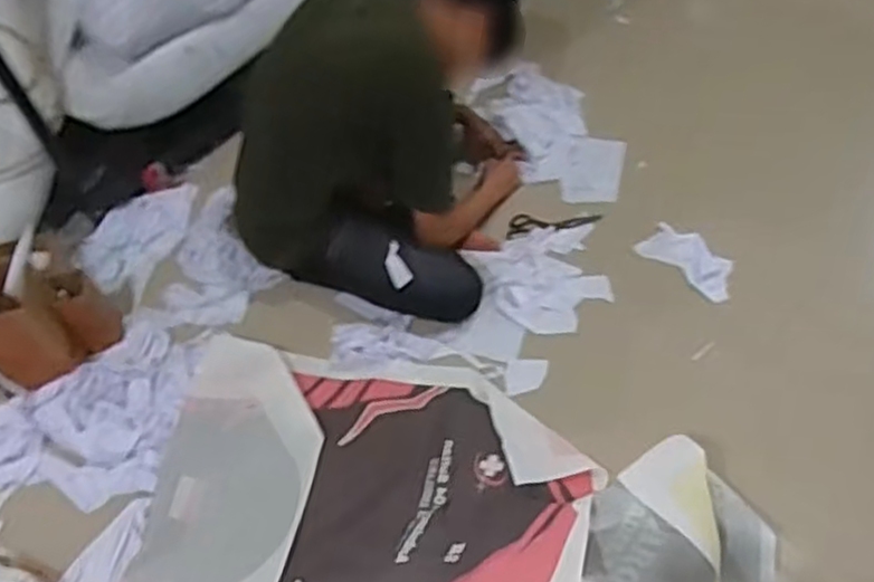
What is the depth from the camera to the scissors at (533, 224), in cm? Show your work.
Opposite edges: (507, 230), (602, 215)
Actual span across the view ≈ 22.1 cm
Apparent span = √((602 - 507)² + (230 - 215)²) = 96 px
Focal length ≈ 820 px
Distance from the camera = focal length · actual span / apparent span = 820 · 22.1 / 96 = 188.8 cm
